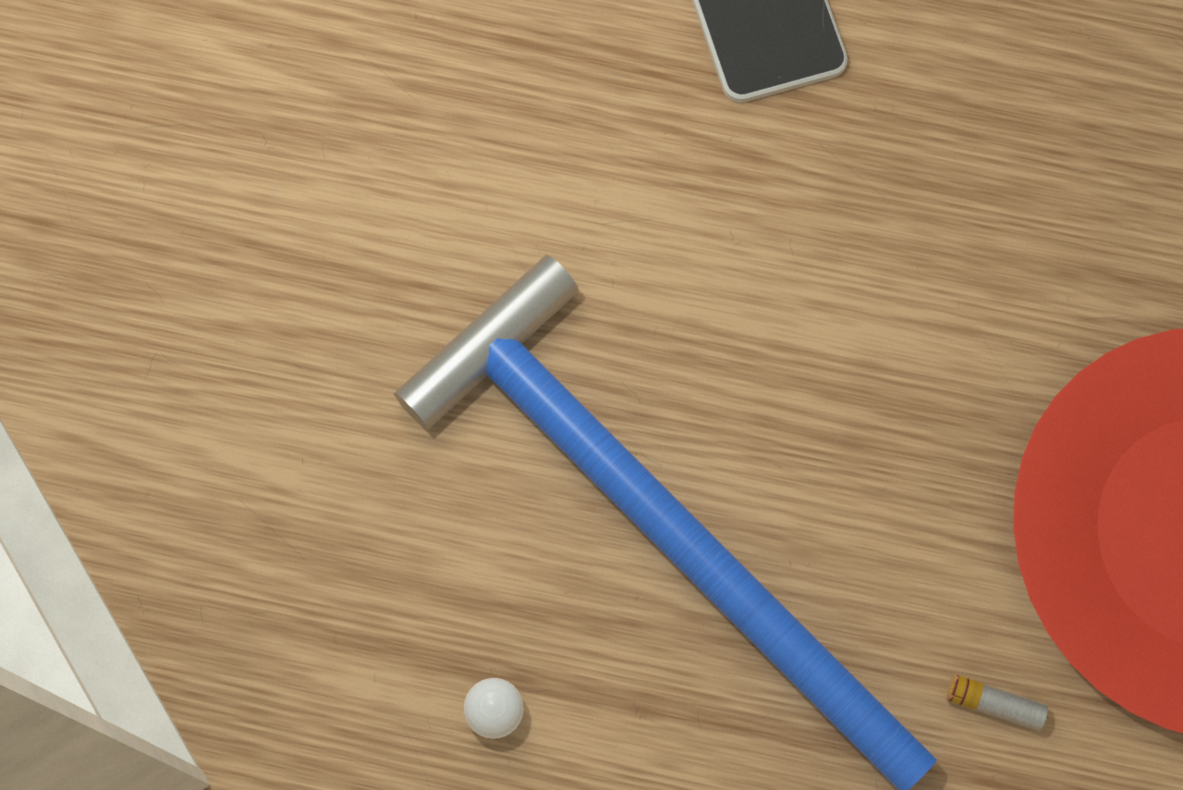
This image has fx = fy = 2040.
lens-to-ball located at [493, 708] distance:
40 inches.
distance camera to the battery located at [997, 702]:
41 inches.
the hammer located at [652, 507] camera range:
41 inches.
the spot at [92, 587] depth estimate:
41 inches.
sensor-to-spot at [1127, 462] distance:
43 inches.
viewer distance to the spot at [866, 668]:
42 inches.
